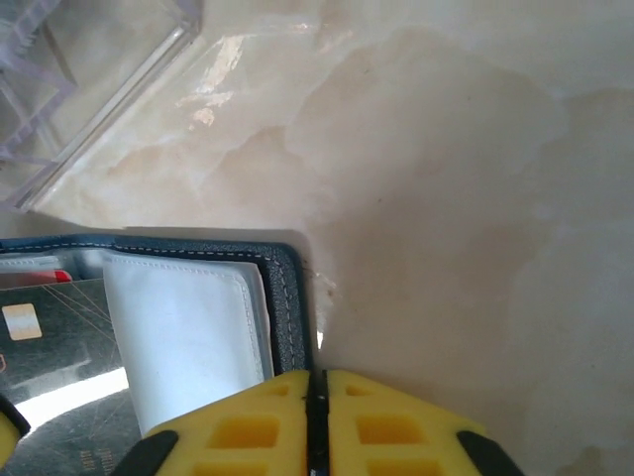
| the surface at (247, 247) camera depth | 0.09 m. |
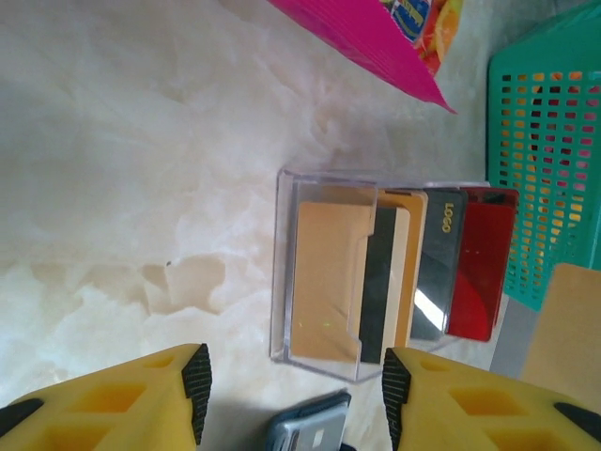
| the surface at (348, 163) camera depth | 0.22 m. |
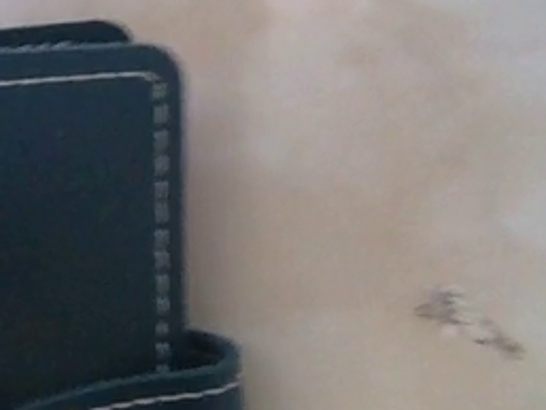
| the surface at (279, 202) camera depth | 0.11 m. |
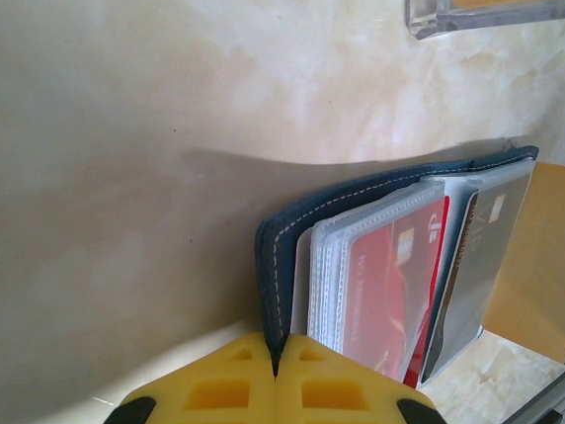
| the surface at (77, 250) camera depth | 0.07 m. |
